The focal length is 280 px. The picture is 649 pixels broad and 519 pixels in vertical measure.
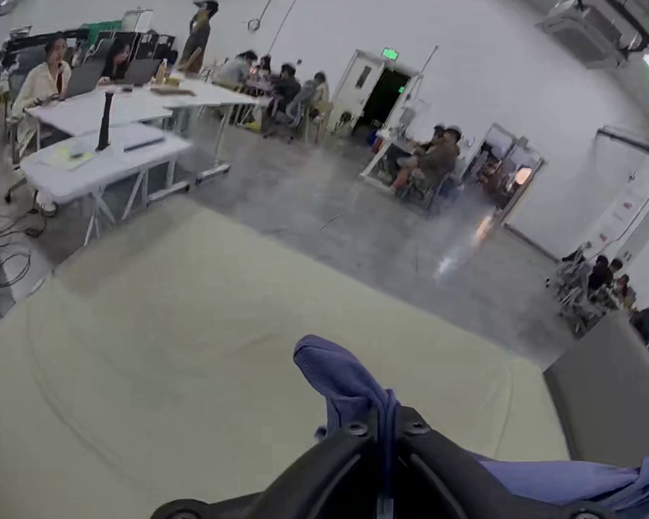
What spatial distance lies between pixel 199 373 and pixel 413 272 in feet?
7.160

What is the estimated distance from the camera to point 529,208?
569.6 cm

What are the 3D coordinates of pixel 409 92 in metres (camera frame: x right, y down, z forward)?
(1.710, -3.811, 5.404)

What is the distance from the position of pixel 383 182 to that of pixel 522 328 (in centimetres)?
286.6

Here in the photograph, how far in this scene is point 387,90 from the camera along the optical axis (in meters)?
5.543

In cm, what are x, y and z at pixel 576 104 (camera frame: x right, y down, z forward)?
(562.2, -399.1, 408.7)

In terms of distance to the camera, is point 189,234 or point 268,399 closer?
point 268,399

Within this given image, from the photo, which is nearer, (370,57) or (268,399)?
(268,399)

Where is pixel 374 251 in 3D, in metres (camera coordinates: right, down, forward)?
(0.451, -0.076, 2.499)

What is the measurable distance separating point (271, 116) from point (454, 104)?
4.056 metres

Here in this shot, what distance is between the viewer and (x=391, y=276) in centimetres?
225.3

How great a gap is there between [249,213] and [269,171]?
1.045m

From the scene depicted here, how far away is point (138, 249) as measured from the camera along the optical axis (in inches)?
32.89

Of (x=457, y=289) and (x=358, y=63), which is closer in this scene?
(x=457, y=289)

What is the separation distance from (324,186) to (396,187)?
1.128 m

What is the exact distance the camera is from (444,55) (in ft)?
15.599

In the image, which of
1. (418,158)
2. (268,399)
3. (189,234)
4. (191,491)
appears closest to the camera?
(191,491)

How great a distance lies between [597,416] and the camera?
0.611 metres

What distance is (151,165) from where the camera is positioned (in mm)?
852

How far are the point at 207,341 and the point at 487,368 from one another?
1029mm

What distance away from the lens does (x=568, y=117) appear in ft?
14.235

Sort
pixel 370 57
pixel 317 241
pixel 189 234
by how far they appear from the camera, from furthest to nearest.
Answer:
pixel 370 57, pixel 317 241, pixel 189 234

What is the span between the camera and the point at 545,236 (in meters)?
5.833
